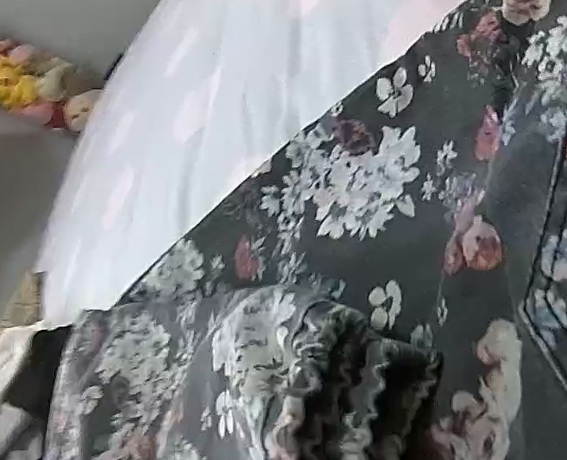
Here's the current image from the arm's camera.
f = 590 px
The spot at pixel column 42, row 67 lies at roughly 205 cm from the camera.
The 3D distance between the spot at pixel column 42, row 67 and the spot at pixel column 471, row 180 comes to 220 cm.
A string stretched from the spot at pixel column 305, row 28 to the spot at pixel column 13, row 157 would measure 201 cm.
The camera sees the spot at pixel column 31, row 221 at a depth of 202 cm.
Looking through the camera, the spot at pixel column 305, row 28 is about 35 cm away.
The spot at pixel column 188, row 145 lies at roughly 44 cm from the camera.
